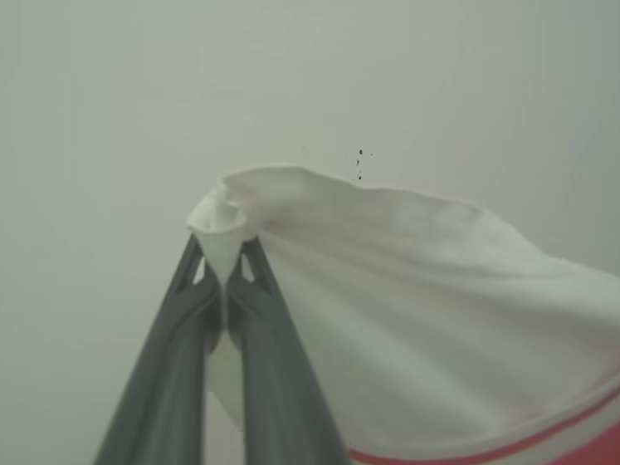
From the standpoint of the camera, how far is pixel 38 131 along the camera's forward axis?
33.6 centimetres

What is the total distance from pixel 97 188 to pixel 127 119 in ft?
0.23

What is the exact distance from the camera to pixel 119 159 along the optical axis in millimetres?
368

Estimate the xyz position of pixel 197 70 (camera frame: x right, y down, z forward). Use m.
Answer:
(-0.111, -0.162, 0.384)

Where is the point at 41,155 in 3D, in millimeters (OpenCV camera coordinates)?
(-247, -70, 341)

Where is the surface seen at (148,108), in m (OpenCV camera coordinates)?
(-0.155, -0.120, 0.369)

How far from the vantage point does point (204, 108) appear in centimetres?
39.4

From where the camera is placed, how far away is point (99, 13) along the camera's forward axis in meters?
0.34

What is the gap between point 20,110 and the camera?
32.9 centimetres

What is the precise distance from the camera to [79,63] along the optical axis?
341 mm

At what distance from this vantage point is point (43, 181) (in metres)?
0.34

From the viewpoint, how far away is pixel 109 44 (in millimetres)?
348

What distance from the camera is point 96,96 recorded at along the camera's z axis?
350 mm

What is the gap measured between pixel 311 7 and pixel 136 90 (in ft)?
0.67
